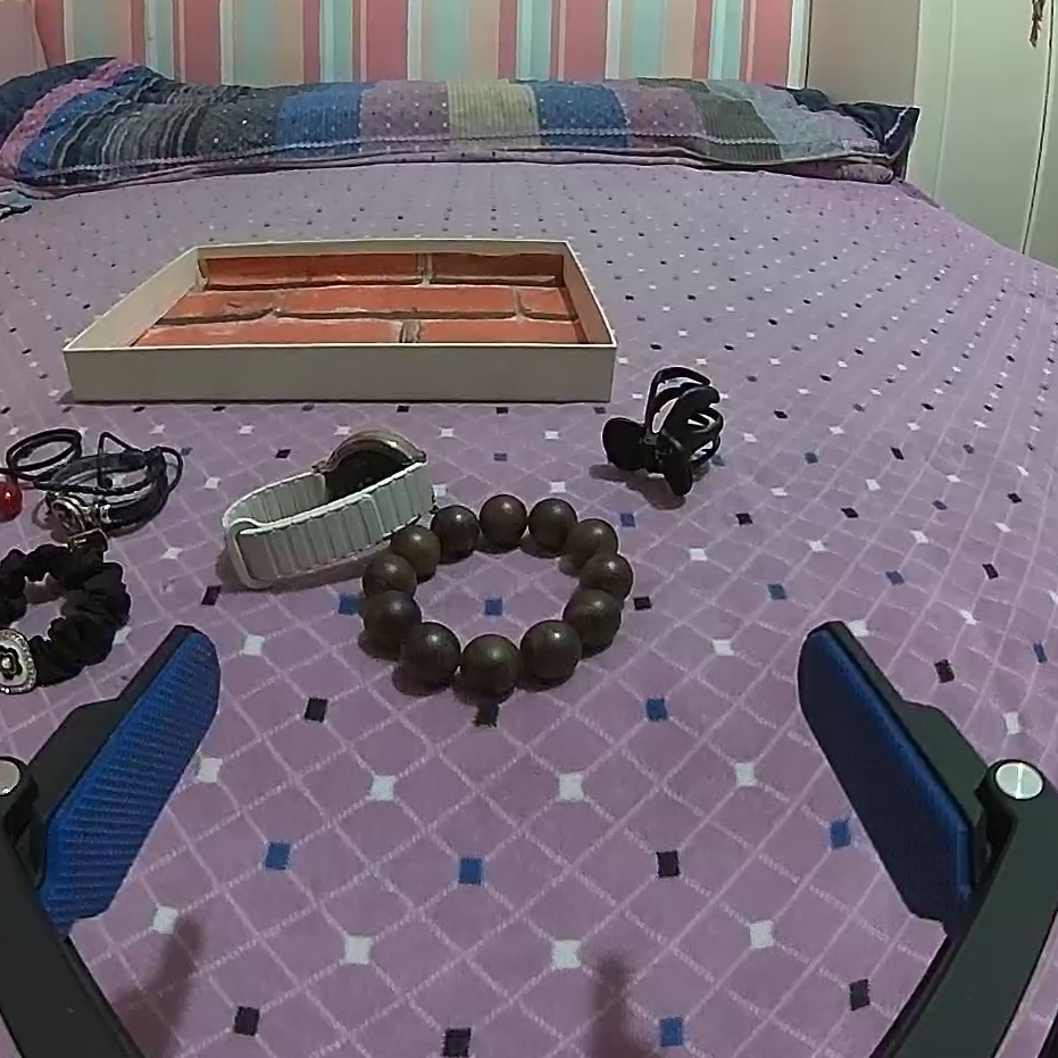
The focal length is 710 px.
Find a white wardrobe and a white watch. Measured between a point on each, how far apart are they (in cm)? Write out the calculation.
White wardrobe: at (1042, 83), depth ≈ 112.1 cm
White watch: at (334, 514), depth ≈ 24.6 cm
Gap in the image plane ≈ 157.4 cm
Depth gap = 112.1 - 24.6 = 87.5 cm
Distance = √(gap in the image plane² + depth gap²) = √(157.4² + 87.5²) = 180.1 cm
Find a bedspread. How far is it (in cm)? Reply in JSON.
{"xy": [606, 934], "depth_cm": 14.7}
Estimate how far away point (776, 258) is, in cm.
68.1
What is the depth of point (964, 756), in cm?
6.9
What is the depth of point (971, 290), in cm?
62.9
